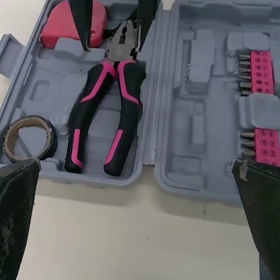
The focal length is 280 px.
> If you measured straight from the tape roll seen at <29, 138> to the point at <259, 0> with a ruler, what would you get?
0.239 m.
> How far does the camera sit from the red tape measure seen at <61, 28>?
0.255 m.
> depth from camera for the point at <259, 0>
0.265 m.
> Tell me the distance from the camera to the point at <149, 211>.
0.198 m.
